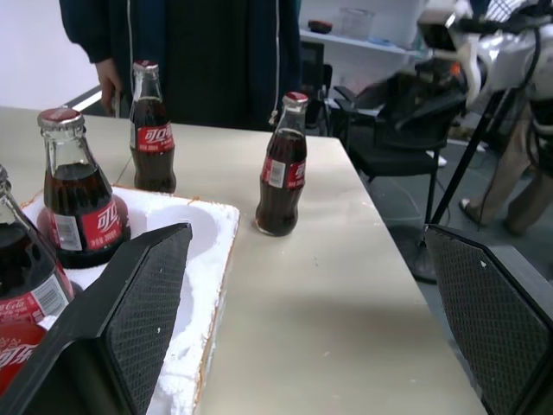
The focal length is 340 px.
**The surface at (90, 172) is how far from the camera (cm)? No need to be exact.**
approx. 26 cm

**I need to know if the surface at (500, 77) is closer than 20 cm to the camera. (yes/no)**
no

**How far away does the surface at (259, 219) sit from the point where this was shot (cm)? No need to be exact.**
approx. 44 cm

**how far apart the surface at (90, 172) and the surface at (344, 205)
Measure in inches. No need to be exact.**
approx. 15 in

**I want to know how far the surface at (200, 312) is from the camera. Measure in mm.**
approx. 222 mm

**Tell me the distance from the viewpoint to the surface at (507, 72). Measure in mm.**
approx. 320 mm

